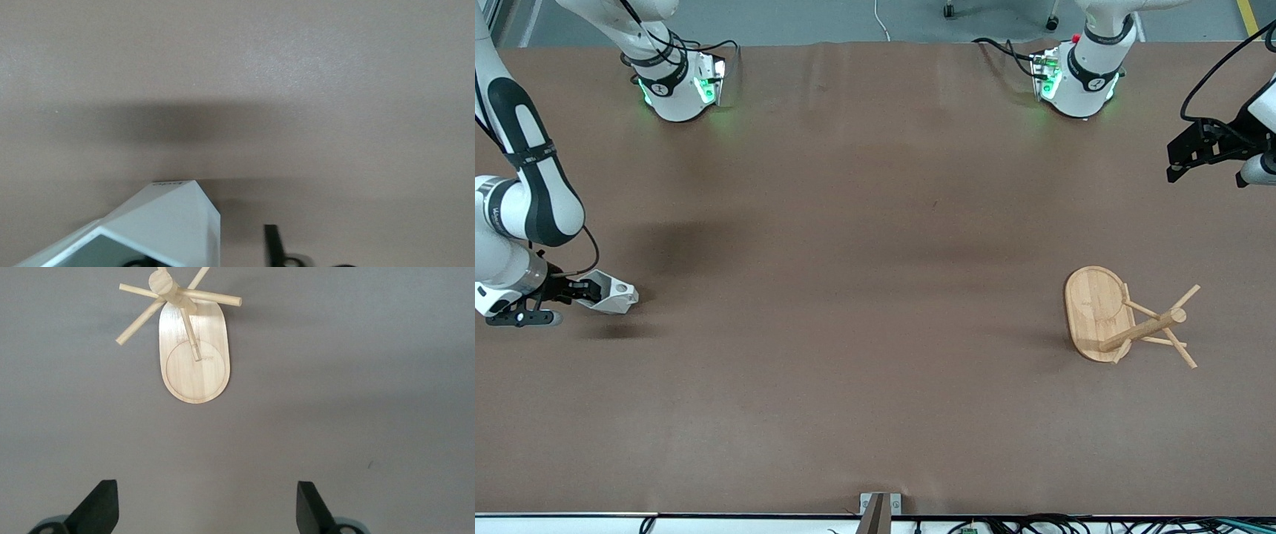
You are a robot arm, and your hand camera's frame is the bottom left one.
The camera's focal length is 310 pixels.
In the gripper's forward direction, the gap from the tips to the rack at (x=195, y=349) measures 11.1 inches.
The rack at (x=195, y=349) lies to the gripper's left.
